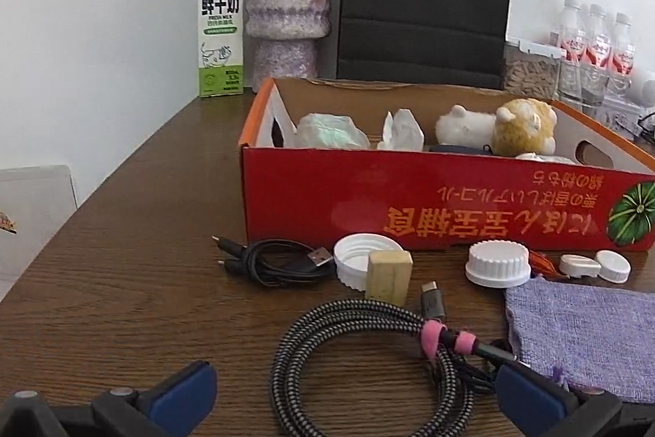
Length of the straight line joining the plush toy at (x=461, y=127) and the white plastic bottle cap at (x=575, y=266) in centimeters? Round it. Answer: 21 centimeters
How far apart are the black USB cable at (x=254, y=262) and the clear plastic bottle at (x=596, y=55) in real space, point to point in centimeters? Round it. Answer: 75 centimeters
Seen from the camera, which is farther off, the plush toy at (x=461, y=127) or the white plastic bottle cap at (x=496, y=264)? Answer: the plush toy
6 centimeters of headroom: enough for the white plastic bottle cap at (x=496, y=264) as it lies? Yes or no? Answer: yes
